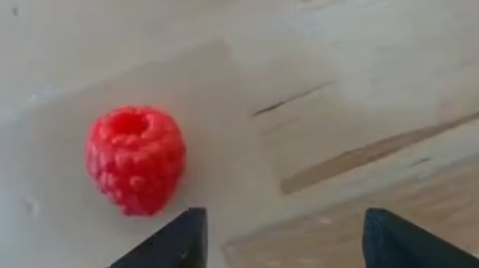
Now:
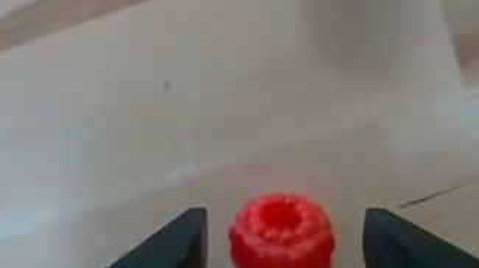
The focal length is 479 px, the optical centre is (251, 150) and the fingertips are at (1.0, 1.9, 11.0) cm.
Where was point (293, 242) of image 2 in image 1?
[139, 144]
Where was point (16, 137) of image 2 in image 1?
out of view
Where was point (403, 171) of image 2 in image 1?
[250, 82]
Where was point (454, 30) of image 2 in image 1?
out of view
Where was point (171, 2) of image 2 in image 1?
out of view
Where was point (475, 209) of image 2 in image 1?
[318, 114]
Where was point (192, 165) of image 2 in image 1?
[49, 88]
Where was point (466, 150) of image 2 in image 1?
[306, 60]
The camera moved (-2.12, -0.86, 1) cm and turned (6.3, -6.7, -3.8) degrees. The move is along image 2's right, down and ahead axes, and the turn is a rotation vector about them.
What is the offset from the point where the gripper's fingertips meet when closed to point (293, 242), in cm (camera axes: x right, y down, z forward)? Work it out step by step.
Same point in image 1: (139, 144)
Lens distortion: small
Corrected for the turn = (139, 144) rotated by (-6.3, 6.7, 3.8) degrees = (195, 191)
Parallax in x = 195 - 293 = -98 px
Pixels from centre = 195 - 251 = -56 px
Depth = (focal length * move right - pixels from centre * move ahead) / parallax = (479 * (-2.12) - (-56) * 1) / (-98) = (-1015.48 - (-56)) / (-98) = -959.48 / (-98) = 9.8 cm
Right of the camera = (x - centre x) * depth / focal length = (293 - 251) * 9.8 / 479 = 0.9 cm
Down from the camera = (y - centre y) * depth / focal length = (242 - 150) * 9.8 / 479 = 1.9 cm
From the fingertips = (right, down, depth) - fingertips = (0.9, 1.9, 9.8) - (1.0, 1.9, 11.0) = (-0.1, 0.0, -1.2) cm
Would closing now pinch that exact spot? yes
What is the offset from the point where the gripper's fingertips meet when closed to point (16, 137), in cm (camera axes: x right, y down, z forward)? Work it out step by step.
Same point in image 1: out of view, so can't triangulate
Depth by eye ~ 11.6 cm
Right of the camera = (x - centre x) * depth / focal length = (16 - 251) * 11.6 / 479 = -5.7 cm
Down from the camera = (y - centre y) * depth / focal length = (137 - 150) * 11.6 / 479 = -0.3 cm
From the fingertips = (right, down, depth) - fingertips = (-5.7, -0.3, 11.6) - (1.0, 1.9, 11.0) = (-6.7, -2.2, 0.6) cm
Would closing now pinch that exact spot? no
